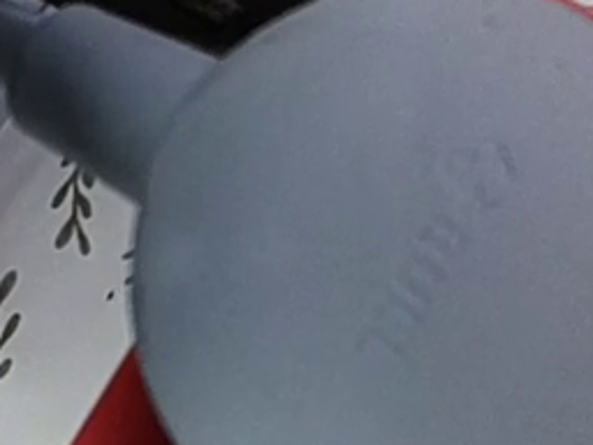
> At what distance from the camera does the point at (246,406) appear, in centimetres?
4.1 centimetres.
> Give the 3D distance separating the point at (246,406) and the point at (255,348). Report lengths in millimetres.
3 millimetres.
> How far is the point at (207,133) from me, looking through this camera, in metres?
0.044 metres.
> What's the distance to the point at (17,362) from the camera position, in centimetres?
15.2 centimetres.
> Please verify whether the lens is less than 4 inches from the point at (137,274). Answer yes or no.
Yes.
